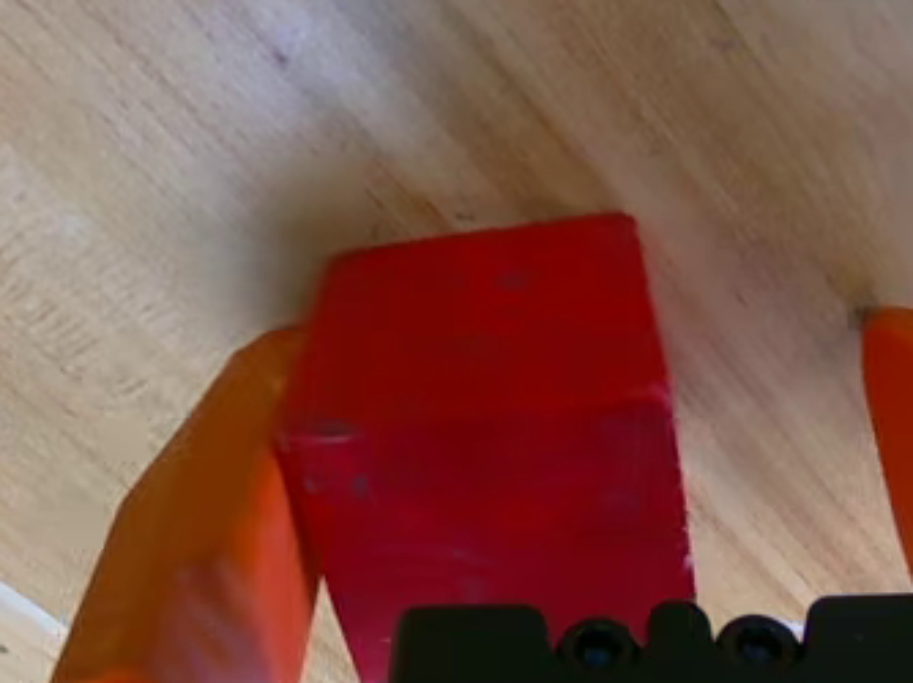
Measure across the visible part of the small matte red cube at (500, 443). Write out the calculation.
Real size ≈ 4.2 cm
Edge pixels: (289, 489), (671, 406)
Size in the image = √((671 − 289)² + (489 − 406)²) = 391 px
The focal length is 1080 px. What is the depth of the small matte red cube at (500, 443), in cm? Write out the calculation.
Depth = focal length × real size ÷ size in the image = 1080 × 4.2 ÷ 391 = 11.6 cm
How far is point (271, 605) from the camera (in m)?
0.109
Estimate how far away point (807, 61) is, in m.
0.130
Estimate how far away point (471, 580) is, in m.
0.121
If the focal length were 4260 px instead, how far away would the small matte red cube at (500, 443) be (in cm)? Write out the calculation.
Depth = focal length × real size ÷ size in the image = 4260 × 4.2 ÷ 391 = 45.8 cm
